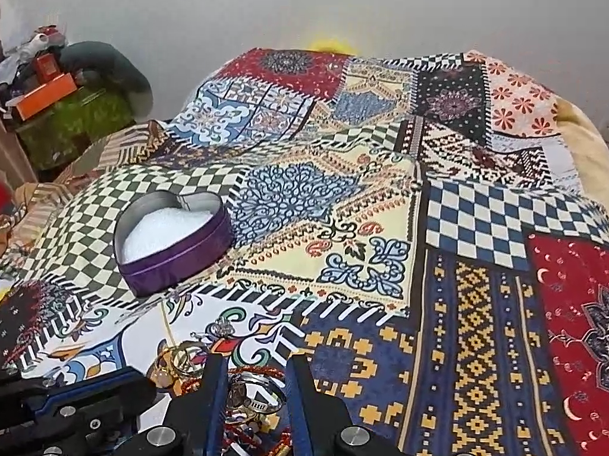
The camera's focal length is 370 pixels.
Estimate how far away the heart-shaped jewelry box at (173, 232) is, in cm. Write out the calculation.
Physical size ≈ 9.4 cm
Edges: (116, 259), (225, 208)
Size in pixels = √((225 − 116)² + (259 − 208)²) = 120 px
Depth = focal length × physical size / size in pixels = 370 × 9.4 / 120 = 29.0 cm
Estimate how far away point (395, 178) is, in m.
0.264
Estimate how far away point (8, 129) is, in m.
1.443
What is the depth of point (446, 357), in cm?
16.3
